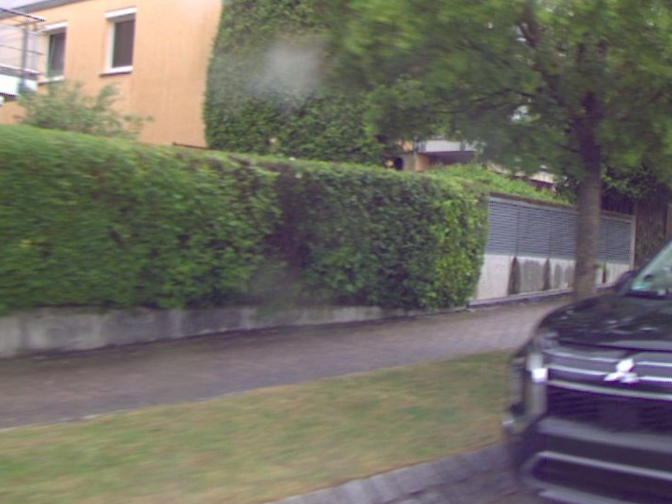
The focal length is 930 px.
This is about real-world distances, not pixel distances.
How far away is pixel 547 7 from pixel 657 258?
5.38ft

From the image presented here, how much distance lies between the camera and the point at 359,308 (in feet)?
42.7

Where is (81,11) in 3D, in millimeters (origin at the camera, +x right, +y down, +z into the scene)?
(-6125, -5609, 22611)

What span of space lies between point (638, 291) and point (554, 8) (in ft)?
5.83

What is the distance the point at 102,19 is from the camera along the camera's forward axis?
22.0 metres

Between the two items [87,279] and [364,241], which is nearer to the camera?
[87,279]

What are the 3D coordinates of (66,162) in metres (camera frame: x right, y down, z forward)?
(-2.59, -0.83, 9.06)

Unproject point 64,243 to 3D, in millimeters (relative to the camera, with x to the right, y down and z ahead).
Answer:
(-2627, -92, 9185)

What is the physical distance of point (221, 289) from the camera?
1098 centimetres

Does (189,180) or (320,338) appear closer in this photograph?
(189,180)

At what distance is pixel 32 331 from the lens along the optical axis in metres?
9.70

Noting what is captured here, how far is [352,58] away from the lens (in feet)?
22.3

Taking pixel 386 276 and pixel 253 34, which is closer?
pixel 386 276

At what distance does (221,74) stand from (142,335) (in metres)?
7.48

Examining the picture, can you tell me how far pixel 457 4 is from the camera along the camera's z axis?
554cm

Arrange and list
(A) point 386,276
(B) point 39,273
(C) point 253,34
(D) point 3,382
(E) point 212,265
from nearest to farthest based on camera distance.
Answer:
(D) point 3,382 → (B) point 39,273 → (E) point 212,265 → (A) point 386,276 → (C) point 253,34

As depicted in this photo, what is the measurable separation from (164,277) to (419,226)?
13.7ft

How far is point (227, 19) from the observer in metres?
17.2

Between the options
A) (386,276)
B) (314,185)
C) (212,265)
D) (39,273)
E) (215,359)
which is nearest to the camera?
(39,273)

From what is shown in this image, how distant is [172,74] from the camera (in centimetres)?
2018

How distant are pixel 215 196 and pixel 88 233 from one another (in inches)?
62.6

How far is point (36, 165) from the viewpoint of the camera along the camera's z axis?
8.85m

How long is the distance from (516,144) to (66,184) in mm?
4352
